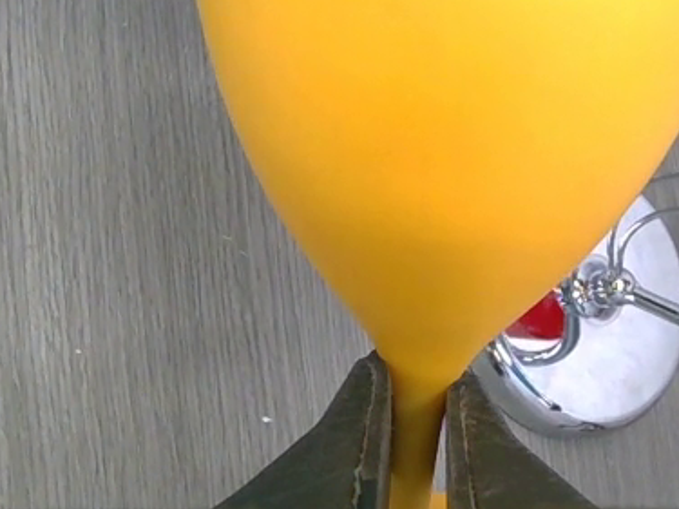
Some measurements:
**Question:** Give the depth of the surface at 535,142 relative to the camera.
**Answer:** 0.091 meters

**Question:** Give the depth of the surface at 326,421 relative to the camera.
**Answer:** 0.112 meters

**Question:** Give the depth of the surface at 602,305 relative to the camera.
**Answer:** 0.377 meters

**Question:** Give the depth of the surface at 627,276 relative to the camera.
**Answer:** 0.368 meters

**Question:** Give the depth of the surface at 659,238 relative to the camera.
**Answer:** 0.414 meters

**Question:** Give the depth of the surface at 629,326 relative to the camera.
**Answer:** 0.390 meters

